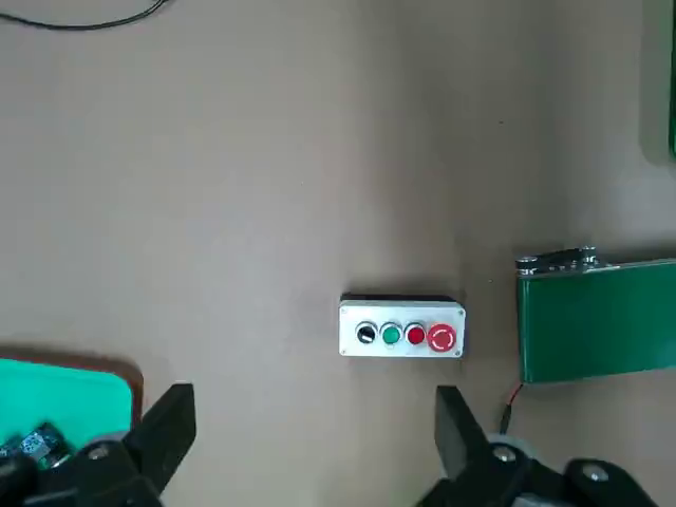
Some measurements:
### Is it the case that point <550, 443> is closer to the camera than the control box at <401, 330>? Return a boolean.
false

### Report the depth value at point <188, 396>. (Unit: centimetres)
14.0 centimetres

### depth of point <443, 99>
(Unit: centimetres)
57.6 centimetres

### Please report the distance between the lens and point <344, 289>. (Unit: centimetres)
61.6 centimetres

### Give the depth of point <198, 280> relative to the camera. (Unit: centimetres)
61.3 centimetres

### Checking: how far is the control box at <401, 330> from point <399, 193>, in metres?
0.195 metres

